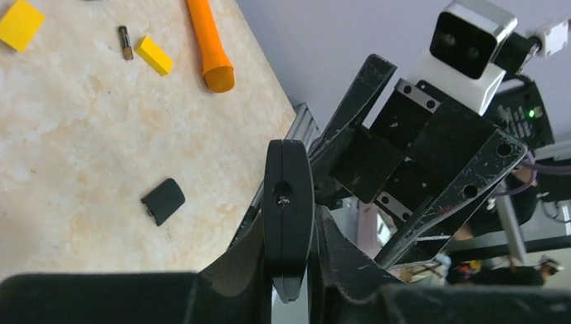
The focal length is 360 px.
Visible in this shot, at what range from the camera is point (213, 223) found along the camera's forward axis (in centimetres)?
51.5

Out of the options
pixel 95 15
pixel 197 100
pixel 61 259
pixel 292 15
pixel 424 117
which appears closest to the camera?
pixel 424 117

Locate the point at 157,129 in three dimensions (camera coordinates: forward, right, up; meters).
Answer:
(0.470, -0.166, 0.042)

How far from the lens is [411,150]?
0.26 meters

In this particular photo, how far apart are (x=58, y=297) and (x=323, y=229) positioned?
100mm

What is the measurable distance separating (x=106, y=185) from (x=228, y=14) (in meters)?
0.45

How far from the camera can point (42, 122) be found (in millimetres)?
348

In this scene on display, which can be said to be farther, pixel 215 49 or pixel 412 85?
pixel 215 49

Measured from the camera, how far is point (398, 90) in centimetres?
26.6

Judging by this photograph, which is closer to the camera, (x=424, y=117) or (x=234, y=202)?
(x=424, y=117)

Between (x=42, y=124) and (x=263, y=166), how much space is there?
379mm

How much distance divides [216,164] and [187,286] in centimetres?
52.4

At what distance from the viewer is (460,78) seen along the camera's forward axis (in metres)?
0.25

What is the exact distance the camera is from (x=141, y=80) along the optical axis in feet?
1.54

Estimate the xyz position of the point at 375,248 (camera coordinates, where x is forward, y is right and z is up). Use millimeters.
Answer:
(955, 243, -234)

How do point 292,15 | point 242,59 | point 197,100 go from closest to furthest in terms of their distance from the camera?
point 197,100
point 242,59
point 292,15

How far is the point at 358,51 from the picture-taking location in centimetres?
79.6

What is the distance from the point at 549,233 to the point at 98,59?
202.60 inches

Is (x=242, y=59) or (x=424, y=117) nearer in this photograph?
(x=424, y=117)

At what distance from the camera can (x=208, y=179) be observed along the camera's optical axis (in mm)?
533

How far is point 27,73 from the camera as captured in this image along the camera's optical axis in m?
0.35

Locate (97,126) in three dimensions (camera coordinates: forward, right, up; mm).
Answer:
(397, -205, 39)

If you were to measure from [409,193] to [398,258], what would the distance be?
0.06m
